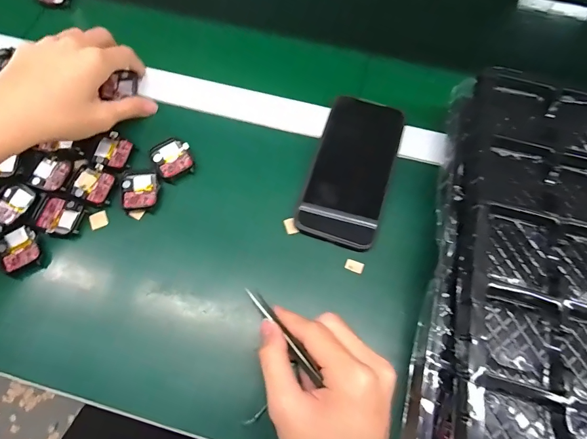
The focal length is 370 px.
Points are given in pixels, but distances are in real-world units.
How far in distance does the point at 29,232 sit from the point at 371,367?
31.9cm

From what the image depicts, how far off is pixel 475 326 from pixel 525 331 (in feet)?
0.149

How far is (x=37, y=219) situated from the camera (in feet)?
1.076

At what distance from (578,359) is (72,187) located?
0.442m

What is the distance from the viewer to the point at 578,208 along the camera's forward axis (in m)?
0.321

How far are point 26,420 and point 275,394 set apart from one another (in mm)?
1009

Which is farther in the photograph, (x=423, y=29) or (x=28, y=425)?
(x=28, y=425)

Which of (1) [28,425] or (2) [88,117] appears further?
(1) [28,425]

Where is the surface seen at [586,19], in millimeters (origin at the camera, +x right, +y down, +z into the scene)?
(496, -341, 670)

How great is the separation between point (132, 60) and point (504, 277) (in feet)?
1.307

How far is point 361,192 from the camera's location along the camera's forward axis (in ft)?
1.368

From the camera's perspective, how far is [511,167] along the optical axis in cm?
33.0

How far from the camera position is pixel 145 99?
37.8 centimetres

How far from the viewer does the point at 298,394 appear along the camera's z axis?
0.820ft

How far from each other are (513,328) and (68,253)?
1.223ft

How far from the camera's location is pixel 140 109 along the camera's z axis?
0.374 meters

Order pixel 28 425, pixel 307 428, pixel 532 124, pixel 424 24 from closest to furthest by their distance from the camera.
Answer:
pixel 307 428 < pixel 532 124 < pixel 424 24 < pixel 28 425

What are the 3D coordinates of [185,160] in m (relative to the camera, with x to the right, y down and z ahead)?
(-0.111, -0.060, 0.366)

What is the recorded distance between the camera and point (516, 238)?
30.4cm

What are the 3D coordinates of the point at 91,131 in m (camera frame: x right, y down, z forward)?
(-0.192, -0.084, 0.332)

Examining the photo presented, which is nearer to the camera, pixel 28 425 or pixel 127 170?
pixel 127 170

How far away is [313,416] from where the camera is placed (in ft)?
0.796

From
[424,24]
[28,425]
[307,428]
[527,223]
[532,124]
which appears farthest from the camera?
[28,425]
